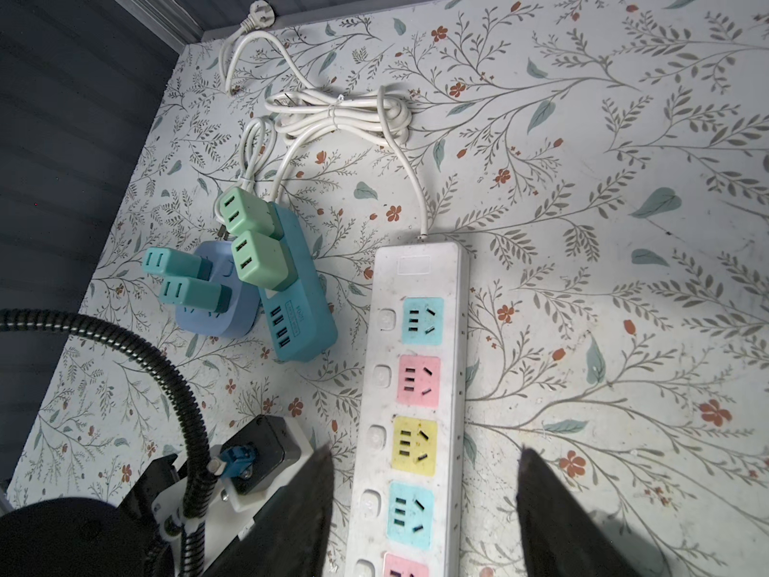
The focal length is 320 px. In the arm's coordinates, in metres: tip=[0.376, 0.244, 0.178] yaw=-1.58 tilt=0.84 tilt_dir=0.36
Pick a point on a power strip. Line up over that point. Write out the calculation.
Power strip: pixel (415, 374)
Going straight down, the gripper lands at: (504, 418)
Error right in the picture ≈ -0.059 m
Error up in the picture ≈ 0.030 m
Picture right, in the arm's axes = (cos(yaw), sin(yaw)) = (cos(-1.58), sin(-1.58)) = (-0.009, -1.000)
Picture up, in the arm's axes = (-sin(yaw), cos(yaw)) = (1.000, -0.009)
Move = error right × picture right + error up × picture up = -0.059 × (-0.009, -1.000) + 0.030 × (1.000, -0.009) = (0.031, 0.059) m
Target = tip + move = (0.376, 0.244) + (0.031, 0.059) = (0.407, 0.303) m
Distance to move = √(0.031² + 0.059²) = 0.067 m
Lined up already (within 0.02 m)? 0.067 ≥ 0.02, so no
